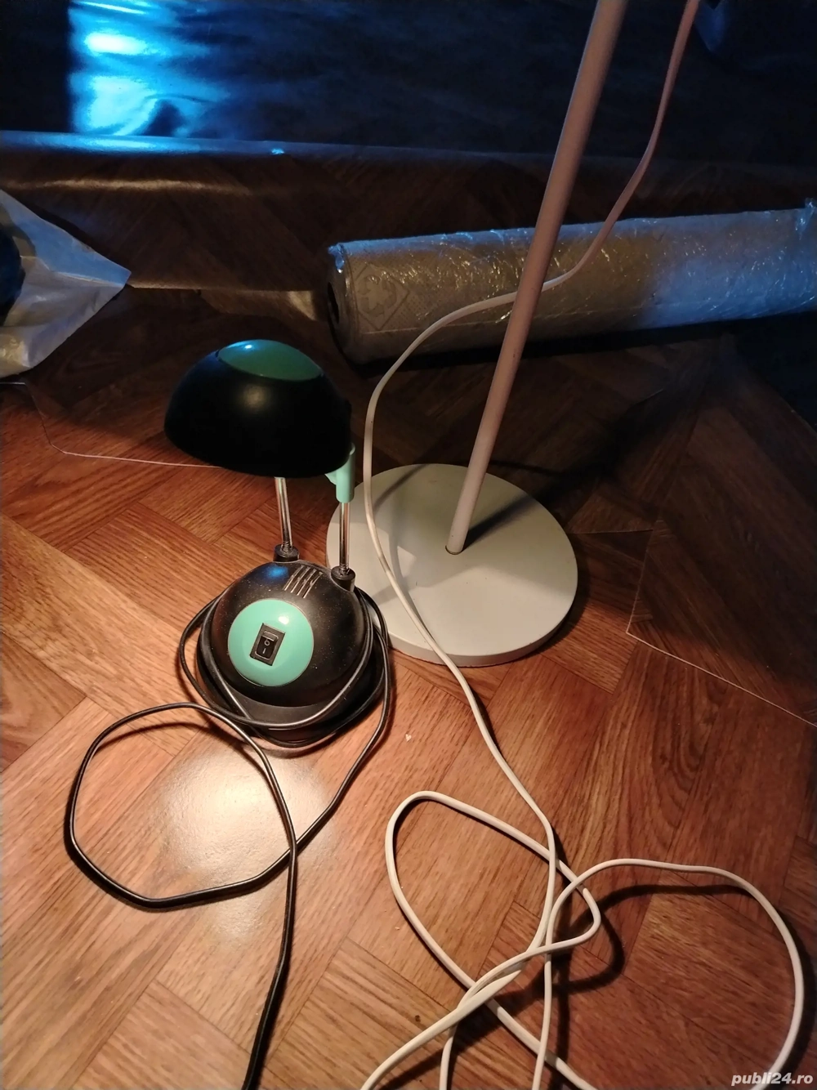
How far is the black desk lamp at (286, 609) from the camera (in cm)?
44.2
